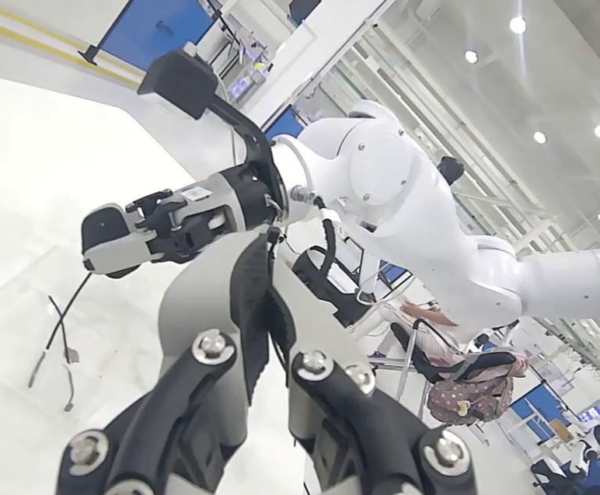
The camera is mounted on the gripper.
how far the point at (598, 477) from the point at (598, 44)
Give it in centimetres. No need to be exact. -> 417 centimetres
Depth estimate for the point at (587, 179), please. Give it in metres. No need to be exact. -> 4.50 metres
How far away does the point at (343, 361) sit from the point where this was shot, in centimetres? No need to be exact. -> 9 centimetres
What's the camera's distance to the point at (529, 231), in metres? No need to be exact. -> 5.06 metres
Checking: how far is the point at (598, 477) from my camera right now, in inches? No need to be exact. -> 148 inches
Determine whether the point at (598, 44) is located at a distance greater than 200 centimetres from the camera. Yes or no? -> yes
